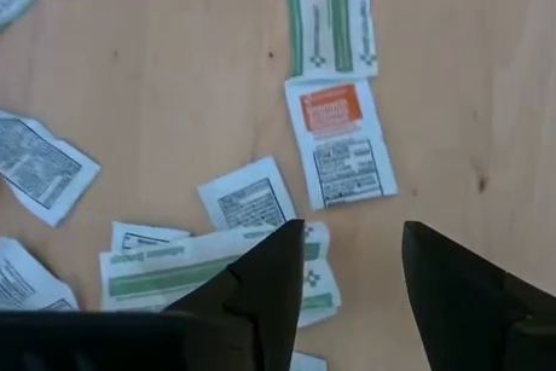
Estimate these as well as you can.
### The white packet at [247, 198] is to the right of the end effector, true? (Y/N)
N

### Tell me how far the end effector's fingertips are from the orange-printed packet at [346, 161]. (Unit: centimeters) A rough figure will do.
5

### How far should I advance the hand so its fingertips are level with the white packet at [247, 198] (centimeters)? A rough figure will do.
4

